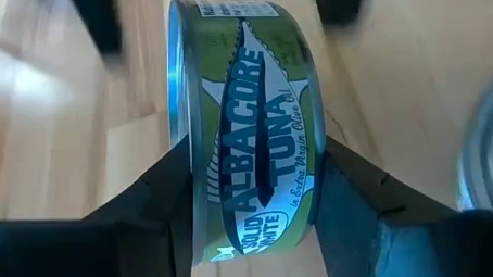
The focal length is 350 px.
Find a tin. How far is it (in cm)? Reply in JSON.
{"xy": [244, 93], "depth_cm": 8.2}
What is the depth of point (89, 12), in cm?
7.3
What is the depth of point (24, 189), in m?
0.217
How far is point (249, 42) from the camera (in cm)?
8.7
